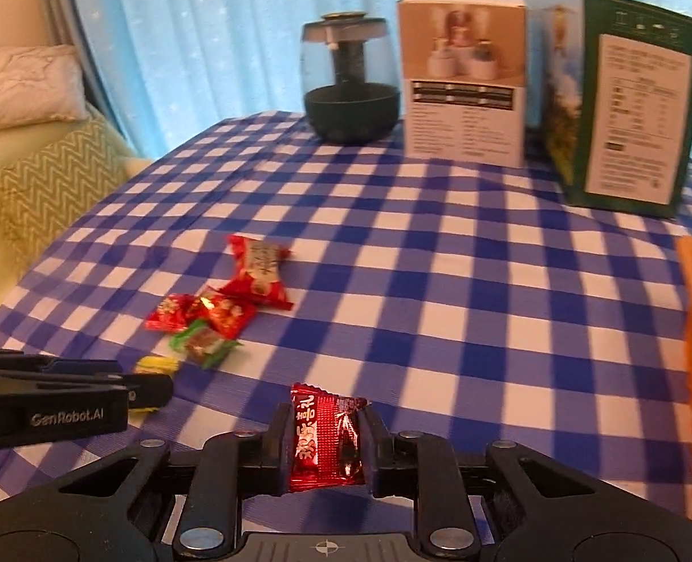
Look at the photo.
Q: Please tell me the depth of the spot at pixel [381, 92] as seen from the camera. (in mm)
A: 503
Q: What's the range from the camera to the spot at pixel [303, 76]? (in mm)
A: 512
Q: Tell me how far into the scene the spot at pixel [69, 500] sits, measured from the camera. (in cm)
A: 5.5
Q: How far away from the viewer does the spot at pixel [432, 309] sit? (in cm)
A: 27.4
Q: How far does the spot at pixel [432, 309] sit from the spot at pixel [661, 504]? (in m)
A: 0.186
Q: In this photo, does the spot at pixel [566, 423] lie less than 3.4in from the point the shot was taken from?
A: No
